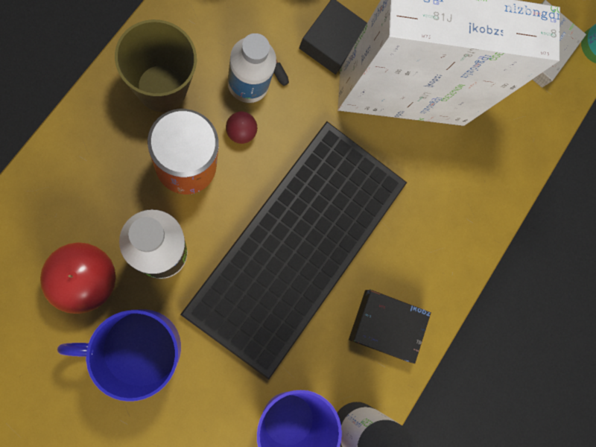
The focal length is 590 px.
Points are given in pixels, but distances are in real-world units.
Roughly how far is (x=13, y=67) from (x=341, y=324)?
52.60 inches

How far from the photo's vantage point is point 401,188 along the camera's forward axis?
755mm

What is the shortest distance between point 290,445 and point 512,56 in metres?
0.493

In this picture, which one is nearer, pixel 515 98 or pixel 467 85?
pixel 467 85

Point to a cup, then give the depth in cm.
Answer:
(156, 62), 72.9 cm

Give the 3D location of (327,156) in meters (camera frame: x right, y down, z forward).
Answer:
(0.037, -0.085, 0.745)

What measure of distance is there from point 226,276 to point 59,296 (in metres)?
0.185

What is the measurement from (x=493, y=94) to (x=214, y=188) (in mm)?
349

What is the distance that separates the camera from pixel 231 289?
701 mm

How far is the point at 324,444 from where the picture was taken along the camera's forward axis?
25.90 inches

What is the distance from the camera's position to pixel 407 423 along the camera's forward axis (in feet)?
5.454

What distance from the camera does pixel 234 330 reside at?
69.5cm

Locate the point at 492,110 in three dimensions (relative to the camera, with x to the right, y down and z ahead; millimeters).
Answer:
(265, -154, 806)

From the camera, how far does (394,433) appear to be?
0.572 metres

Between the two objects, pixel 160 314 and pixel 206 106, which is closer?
pixel 160 314

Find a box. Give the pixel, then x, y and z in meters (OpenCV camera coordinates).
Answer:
[390, 325], at (0.111, 0.124, 0.715)

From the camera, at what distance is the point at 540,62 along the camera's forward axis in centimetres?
58.9

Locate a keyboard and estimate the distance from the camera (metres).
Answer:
(294, 250), 0.723 metres

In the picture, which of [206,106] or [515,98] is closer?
[206,106]

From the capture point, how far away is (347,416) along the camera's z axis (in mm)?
676
